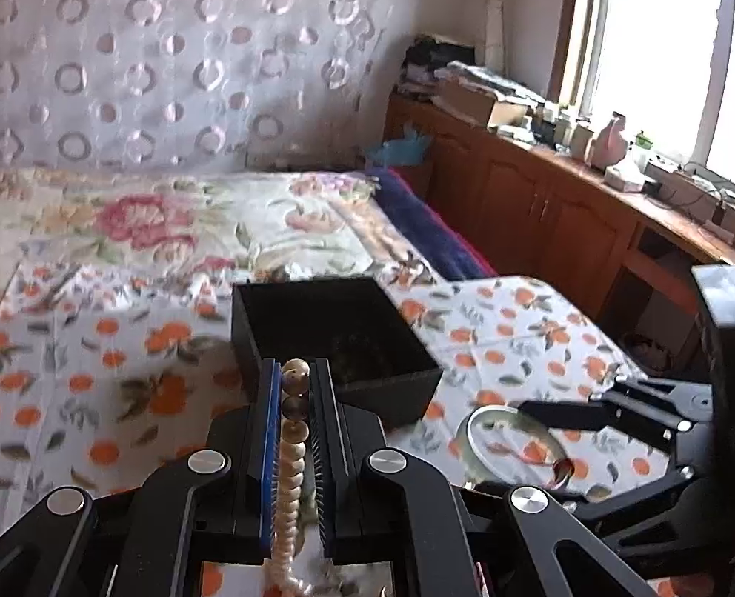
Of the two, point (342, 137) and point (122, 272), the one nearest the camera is point (122, 272).
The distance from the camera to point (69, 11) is 1.3 metres.
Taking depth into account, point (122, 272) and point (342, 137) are 1.6 metres apart.
